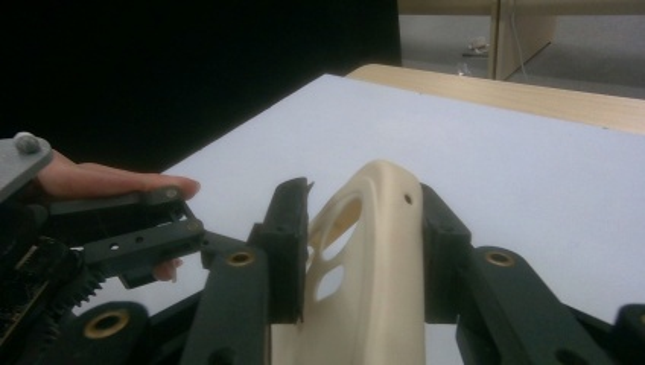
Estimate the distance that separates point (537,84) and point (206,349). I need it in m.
The distance is about 1.888 m.
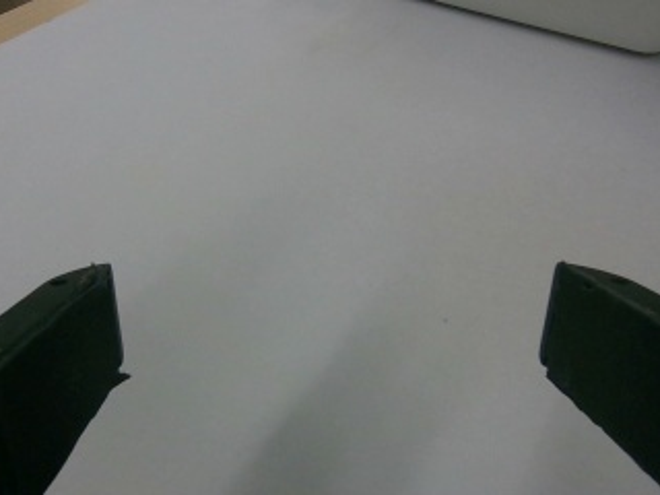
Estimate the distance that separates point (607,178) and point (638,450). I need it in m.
The distance is about 0.197 m.
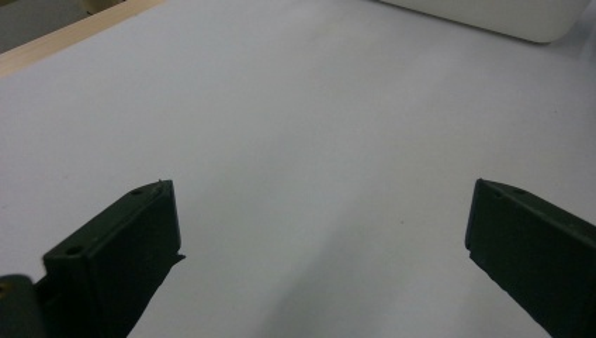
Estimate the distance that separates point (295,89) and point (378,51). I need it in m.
The distance is about 0.098 m.
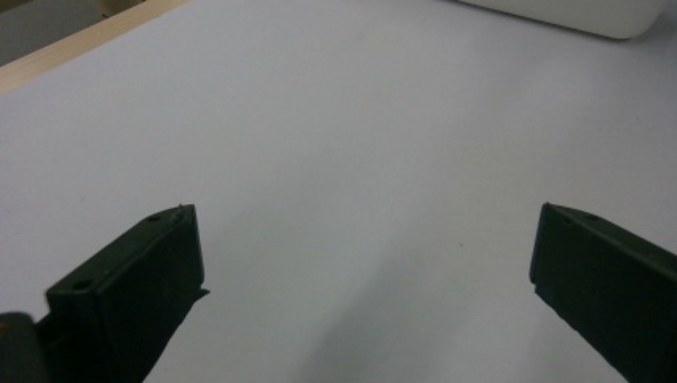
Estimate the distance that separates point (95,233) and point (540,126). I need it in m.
The distance is about 0.286 m.
